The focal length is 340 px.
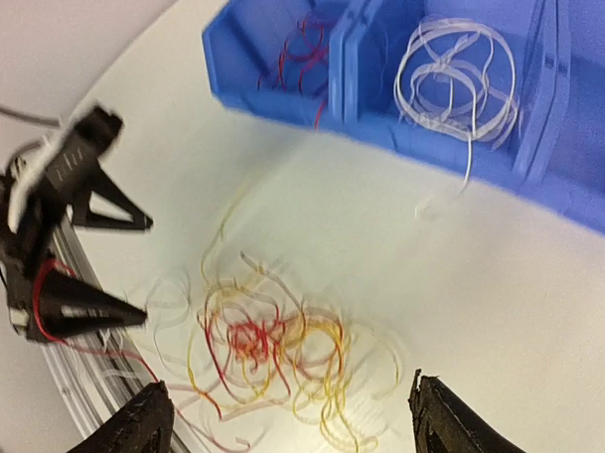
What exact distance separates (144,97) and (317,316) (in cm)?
41.2

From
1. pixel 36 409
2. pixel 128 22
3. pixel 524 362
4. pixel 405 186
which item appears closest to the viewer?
pixel 524 362

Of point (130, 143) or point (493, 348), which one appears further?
point (130, 143)

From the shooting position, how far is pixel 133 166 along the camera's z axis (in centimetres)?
41.6

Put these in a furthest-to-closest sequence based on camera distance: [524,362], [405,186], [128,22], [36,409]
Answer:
[128,22]
[36,409]
[405,186]
[524,362]

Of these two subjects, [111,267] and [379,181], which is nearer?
[379,181]

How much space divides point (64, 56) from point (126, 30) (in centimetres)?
13.3

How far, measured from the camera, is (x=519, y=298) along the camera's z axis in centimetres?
23.7

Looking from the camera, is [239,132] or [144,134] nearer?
[239,132]

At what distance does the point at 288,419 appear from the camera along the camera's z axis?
10.38 inches

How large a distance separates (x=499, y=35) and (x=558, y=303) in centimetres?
29.6

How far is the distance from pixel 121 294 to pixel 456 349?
35.7 cm

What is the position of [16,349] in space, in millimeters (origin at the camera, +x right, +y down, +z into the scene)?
(-454, 195, 385)

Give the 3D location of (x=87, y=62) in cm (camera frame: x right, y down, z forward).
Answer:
(-40.4, -31.4, 50.7)

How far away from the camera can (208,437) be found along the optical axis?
0.278 meters

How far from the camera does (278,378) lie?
278mm

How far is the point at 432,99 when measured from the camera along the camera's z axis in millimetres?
310

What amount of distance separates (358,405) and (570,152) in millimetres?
301

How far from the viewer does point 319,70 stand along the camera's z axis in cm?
36.4

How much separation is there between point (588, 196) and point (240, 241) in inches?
12.12

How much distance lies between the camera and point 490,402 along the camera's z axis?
21.9 cm

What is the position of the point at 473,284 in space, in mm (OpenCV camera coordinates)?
(140, 47, 253)

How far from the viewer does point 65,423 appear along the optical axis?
313mm
